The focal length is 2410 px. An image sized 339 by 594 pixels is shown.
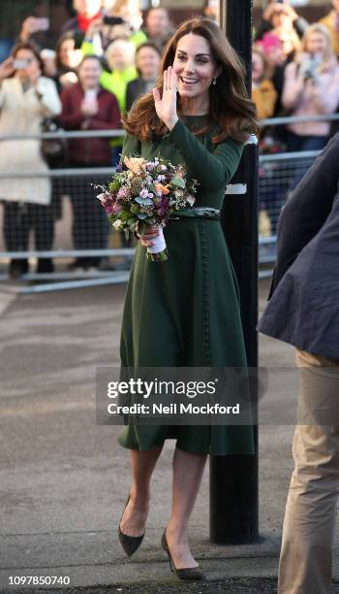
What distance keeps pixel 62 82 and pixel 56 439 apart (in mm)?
11350

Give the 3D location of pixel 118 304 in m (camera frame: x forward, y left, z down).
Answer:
(19.93, 0.42, 0.06)

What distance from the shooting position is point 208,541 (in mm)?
9855

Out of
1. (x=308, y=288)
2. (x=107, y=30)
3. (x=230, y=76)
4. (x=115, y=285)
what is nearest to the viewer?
(x=308, y=288)

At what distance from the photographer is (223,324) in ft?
29.6

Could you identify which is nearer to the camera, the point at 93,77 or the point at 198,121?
the point at 198,121

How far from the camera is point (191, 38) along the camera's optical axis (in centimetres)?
907

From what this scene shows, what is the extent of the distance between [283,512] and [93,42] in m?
16.4

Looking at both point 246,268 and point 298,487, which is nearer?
point 298,487

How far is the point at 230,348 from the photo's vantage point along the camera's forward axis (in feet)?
29.7

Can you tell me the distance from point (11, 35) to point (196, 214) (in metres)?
30.8

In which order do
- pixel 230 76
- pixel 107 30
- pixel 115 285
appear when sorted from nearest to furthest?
pixel 230 76, pixel 115 285, pixel 107 30

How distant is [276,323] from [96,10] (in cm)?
2151

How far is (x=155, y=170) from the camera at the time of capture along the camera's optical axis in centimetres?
867

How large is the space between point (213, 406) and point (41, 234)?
1309 cm

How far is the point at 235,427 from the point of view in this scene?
9052 millimetres

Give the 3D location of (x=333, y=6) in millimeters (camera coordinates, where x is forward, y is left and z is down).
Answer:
(27410, -1868, -3300)

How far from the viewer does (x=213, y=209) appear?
9.04m

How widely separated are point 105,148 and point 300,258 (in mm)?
14724

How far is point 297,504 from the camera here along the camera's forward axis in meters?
7.74

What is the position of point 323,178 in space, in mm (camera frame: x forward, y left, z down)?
(7506, -478, -370)

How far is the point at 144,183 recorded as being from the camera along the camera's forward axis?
28.3 feet

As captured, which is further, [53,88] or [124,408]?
[53,88]
